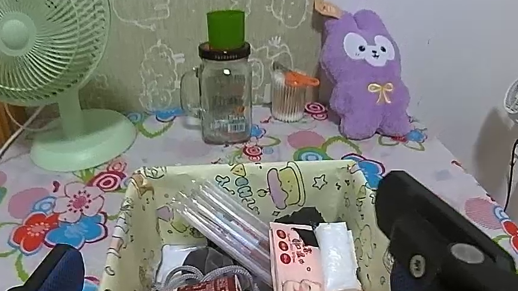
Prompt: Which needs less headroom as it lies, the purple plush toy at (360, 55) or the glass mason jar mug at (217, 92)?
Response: glass mason jar mug

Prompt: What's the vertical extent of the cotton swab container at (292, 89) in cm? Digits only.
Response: 7.8

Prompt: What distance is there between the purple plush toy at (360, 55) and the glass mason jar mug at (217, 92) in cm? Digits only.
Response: 22.9

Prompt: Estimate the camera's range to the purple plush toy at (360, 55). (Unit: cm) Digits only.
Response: 53.8

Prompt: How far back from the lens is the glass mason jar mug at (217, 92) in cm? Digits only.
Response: 50.0

